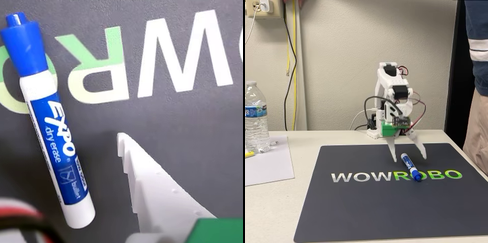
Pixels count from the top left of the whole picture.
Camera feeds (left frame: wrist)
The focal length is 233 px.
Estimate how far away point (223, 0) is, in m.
0.113
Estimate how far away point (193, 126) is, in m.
0.133
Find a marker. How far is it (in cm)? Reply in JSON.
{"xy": [50, 126], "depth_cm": 11.9}
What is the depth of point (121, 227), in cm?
15.8
